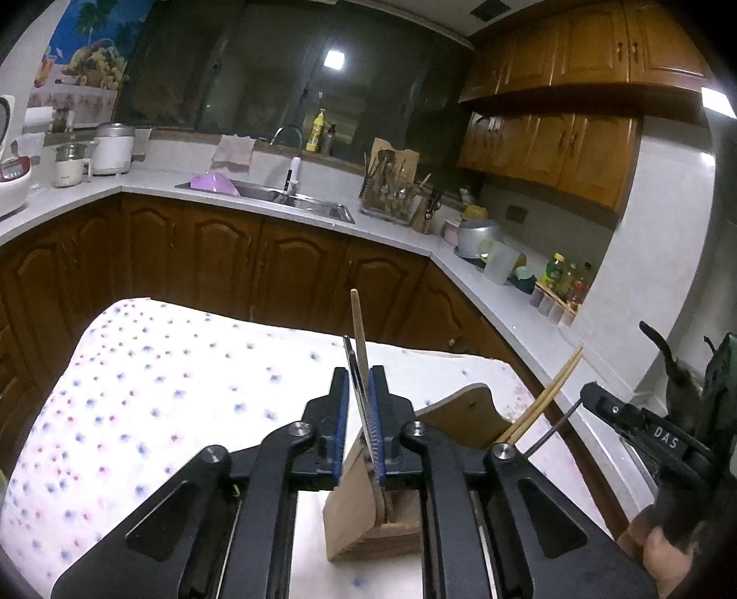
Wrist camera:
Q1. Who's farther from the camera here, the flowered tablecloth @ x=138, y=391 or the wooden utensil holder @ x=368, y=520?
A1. flowered tablecloth

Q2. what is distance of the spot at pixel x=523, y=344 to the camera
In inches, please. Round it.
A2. 24

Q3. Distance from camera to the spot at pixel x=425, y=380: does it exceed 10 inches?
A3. Yes.

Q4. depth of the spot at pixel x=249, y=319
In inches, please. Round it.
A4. 49

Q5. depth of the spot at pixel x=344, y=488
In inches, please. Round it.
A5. 7

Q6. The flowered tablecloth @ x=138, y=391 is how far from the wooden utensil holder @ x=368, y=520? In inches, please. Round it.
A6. 12

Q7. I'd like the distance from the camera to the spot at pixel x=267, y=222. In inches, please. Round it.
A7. 41

